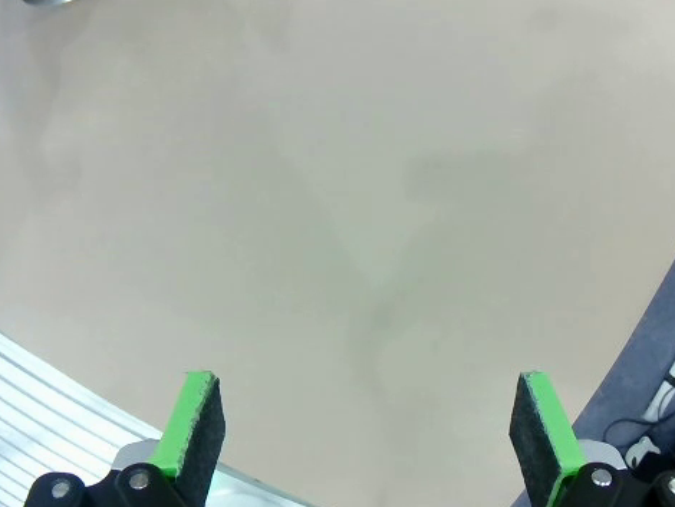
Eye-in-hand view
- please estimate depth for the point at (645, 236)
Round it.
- about 0.36 m
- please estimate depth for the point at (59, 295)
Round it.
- about 0.36 m
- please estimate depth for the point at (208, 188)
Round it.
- about 0.35 m
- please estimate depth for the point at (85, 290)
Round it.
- about 0.36 m
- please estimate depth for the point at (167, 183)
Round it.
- about 0.35 m
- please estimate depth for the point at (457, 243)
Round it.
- about 0.36 m
